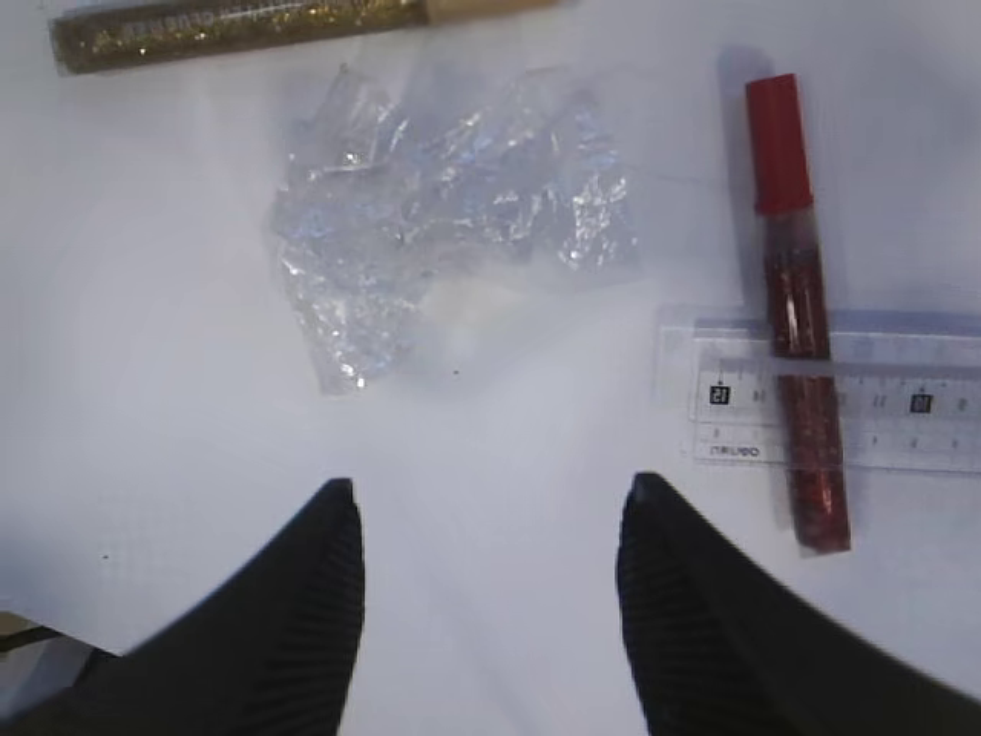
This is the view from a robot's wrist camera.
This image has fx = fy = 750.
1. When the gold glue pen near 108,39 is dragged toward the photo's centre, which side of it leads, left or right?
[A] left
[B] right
B
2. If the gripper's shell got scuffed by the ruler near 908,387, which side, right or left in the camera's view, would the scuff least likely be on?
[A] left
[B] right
A
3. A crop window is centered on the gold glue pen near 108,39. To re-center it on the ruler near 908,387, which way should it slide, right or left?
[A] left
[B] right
B
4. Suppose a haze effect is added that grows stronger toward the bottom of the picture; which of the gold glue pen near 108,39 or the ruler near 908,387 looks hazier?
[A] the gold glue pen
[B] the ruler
B
